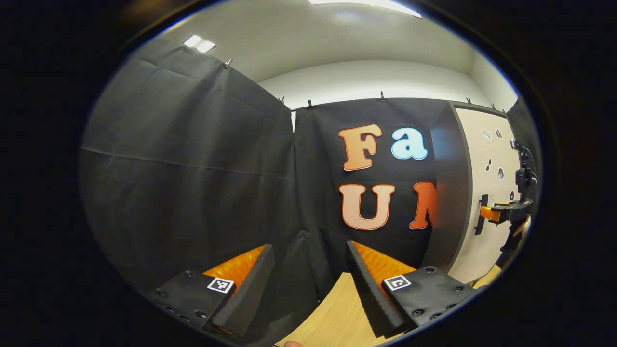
Which of the point at (318, 269) or the point at (227, 158) is the shorter distance from the camera? -> the point at (227, 158)
Along the viewing direction, how far away is the point at (220, 149)? Round it. -> about 52 centimetres
Give an estimate of the distance between the point at (318, 269) and the point at (297, 160). Round it. -> about 91 centimetres
What is the distance between the camera and the point at (347, 190)? Round it. -> about 94 centimetres
